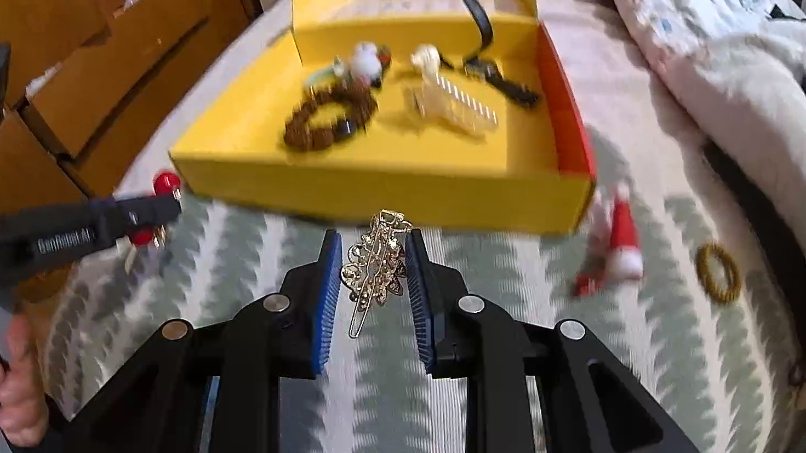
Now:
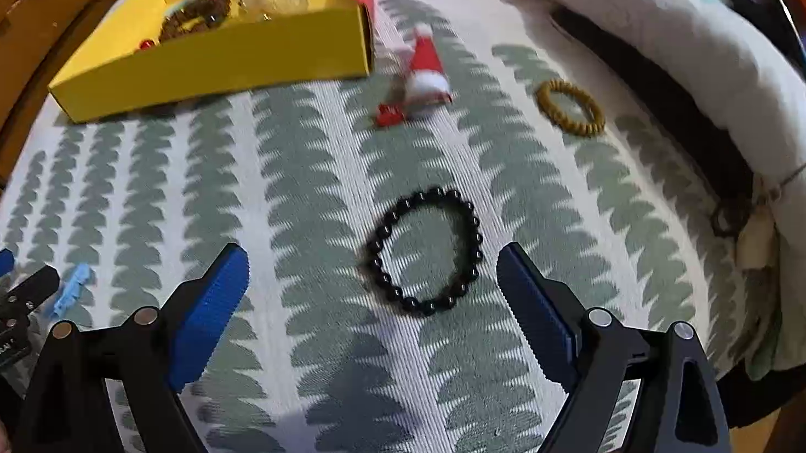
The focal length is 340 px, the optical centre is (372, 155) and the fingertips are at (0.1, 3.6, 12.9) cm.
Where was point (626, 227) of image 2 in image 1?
[734, 388]
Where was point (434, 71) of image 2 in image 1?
[635, 248]
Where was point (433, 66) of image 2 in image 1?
[633, 240]
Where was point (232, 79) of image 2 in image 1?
[419, 214]
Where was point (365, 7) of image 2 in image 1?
[592, 181]
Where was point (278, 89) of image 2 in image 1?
[474, 238]
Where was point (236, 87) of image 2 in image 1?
[420, 221]
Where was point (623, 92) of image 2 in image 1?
[753, 243]
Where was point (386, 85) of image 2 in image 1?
[583, 249]
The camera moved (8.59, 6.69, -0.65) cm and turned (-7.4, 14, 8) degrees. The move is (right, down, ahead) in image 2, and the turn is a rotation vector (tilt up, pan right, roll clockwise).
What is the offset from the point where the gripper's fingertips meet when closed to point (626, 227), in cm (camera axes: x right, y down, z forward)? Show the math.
Same point in image 1: (734, 388)
Lens distortion: too large to triangulate
Depth by eye ~ 16.1 cm
Right of the camera ~ 15.4 cm
Down from the camera ~ 4.4 cm
From the fingertips = (right, down, depth) - fingertips = (15.4, 4.4, 16.1) - (0.1, 3.6, 12.9) = (15.3, 0.8, 3.2) cm
Would the fingertips close on that exact spot? no
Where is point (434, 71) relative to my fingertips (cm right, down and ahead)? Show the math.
Same point in image 1: (635, 248)
Lens distortion: too large to triangulate
Depth by eye ~ 20.8 cm
Right of the camera ~ 3.9 cm
Down from the camera ~ -5.3 cm
From the fingertips = (right, down, depth) - fingertips = (3.9, -5.3, 20.8) - (0.1, 3.6, 12.9) = (3.8, -8.9, 7.9) cm
Would the fingertips close on that exact spot? no
